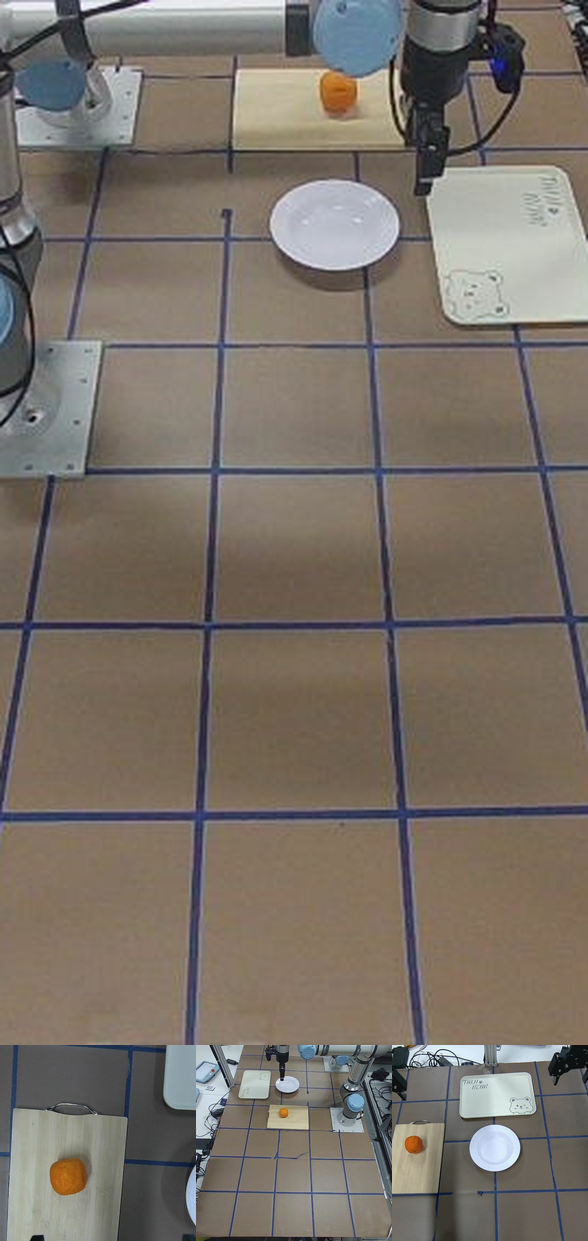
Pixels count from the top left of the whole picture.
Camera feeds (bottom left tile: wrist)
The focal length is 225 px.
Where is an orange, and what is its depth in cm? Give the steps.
Pixel: (68, 1177)
Edge pixels: (66, 1158), (71, 1194)
Apparent span = √((71 - 66)² + (1194 - 1158)²) = 36 px
Real span ≈ 7.1 cm
Distance from the camera = focal length · real span / apparent span = 225 · 7.1 / 36 = 44.4 cm
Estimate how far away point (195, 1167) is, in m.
0.47
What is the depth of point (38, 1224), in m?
0.49
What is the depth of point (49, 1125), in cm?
47.9
